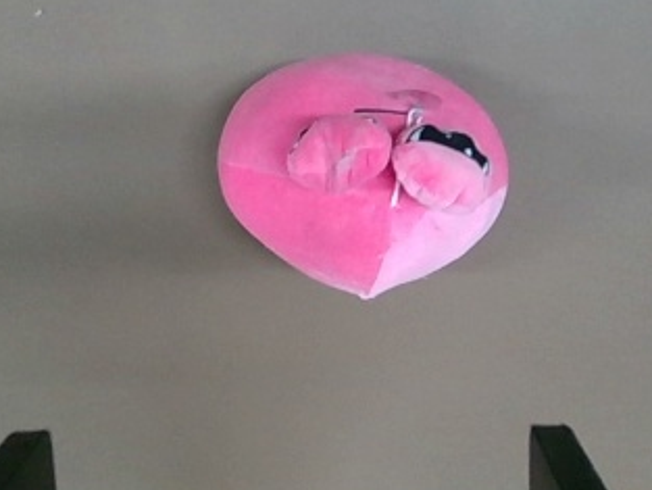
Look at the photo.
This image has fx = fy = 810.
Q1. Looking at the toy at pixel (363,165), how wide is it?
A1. 17.5 centimeters

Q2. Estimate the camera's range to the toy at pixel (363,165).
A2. 43.4 centimeters

